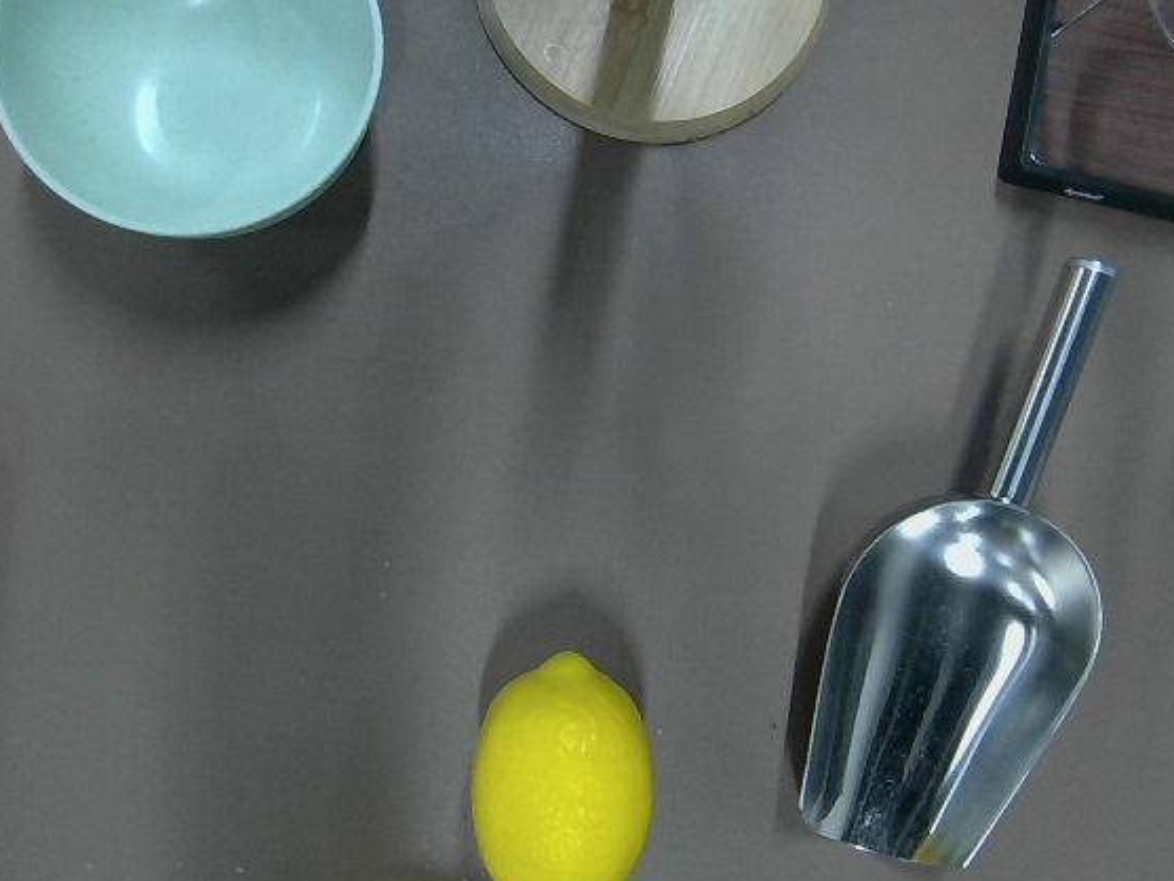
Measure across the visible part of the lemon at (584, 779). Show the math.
Actual size ≈ 6.1 cm
Edge pixels: (473, 779), (652, 779)
Size in the image = 652 − 473 = 179 px
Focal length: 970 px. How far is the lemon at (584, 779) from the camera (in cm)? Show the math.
Distance = focal length × actual size ÷ size in the image = 970 × 6.1 ÷ 179 = 33.1 cm
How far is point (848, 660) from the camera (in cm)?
37.0
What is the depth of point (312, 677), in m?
0.38
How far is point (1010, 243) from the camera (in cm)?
41.1
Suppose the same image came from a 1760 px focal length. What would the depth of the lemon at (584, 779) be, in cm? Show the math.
Distance = focal length × actual size ÷ size in the image = 1760 × 6.1 ÷ 179 = 60.0 cm
